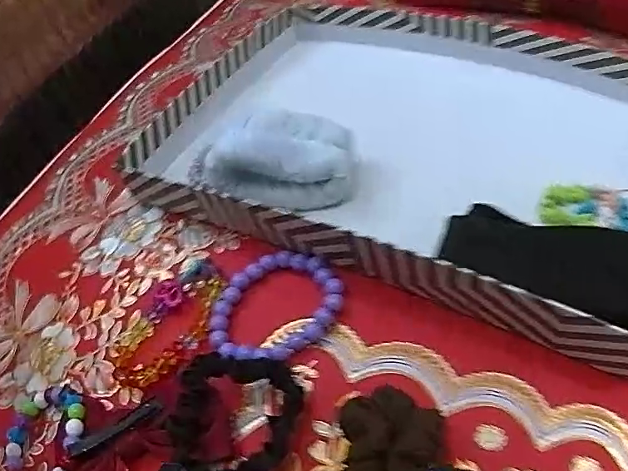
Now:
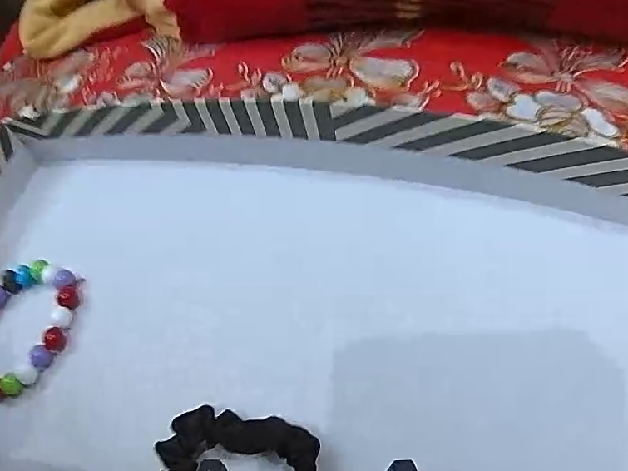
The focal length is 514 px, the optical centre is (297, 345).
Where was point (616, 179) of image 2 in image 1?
[626, 74]
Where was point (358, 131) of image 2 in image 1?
[503, 41]
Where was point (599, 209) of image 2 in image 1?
[620, 93]
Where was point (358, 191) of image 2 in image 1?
[500, 72]
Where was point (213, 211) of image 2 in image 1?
[423, 69]
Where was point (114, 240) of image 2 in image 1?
[362, 73]
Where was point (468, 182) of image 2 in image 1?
[554, 74]
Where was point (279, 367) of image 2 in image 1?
[460, 122]
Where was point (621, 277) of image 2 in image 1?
[627, 119]
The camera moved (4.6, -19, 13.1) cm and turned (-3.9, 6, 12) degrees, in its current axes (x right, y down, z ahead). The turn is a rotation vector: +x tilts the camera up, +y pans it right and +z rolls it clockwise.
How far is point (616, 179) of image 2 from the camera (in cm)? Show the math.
In image 1: (626, 74)
Lens distortion: too large to triangulate
Depth ≈ 14.0 cm
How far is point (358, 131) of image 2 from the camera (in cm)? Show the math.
In image 1: (503, 41)
Lens distortion: too large to triangulate
Depth ≈ 17.0 cm
